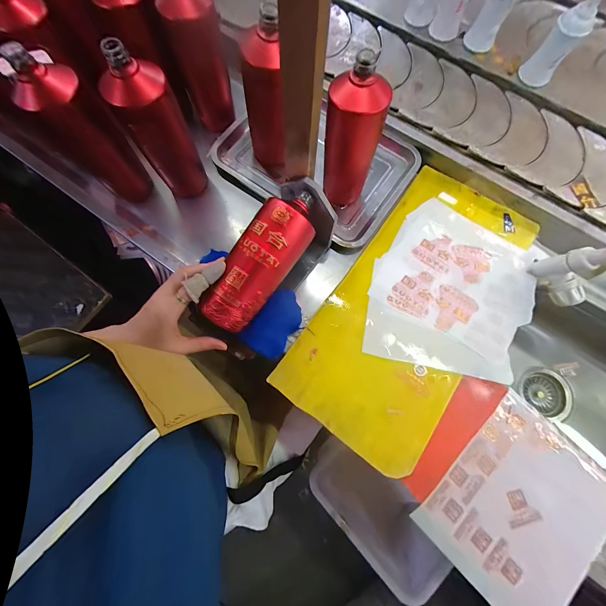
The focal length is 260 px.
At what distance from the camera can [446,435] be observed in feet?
1.251

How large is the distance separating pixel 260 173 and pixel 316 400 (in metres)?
0.432

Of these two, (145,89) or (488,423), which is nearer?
(145,89)

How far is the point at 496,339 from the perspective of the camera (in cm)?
42.0

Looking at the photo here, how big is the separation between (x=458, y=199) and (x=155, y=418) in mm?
601

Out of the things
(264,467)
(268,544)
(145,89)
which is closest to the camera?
(145,89)

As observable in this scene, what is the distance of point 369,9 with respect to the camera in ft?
1.849

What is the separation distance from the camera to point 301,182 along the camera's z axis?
36.0cm

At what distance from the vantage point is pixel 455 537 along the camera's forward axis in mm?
353

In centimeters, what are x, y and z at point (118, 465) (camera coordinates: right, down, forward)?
(-13.1, 11.5, 18.3)

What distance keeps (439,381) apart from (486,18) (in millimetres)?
728

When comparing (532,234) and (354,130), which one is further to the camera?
(532,234)

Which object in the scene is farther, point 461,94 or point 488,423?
point 461,94

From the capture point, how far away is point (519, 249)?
46.7cm

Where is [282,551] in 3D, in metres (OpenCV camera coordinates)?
(-0.079, 0.951, 0.989)

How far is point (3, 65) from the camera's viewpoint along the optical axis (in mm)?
352

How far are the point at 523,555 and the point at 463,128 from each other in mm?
719

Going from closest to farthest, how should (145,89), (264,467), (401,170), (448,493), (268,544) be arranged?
(145,89) < (448,493) < (264,467) < (401,170) < (268,544)

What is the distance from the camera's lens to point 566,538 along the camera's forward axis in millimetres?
349

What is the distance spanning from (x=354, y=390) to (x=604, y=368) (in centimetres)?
51.4

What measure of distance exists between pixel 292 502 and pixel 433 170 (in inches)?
47.60

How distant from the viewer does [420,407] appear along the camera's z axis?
388mm

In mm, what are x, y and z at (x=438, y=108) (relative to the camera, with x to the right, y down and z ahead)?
(280, -403, 535)
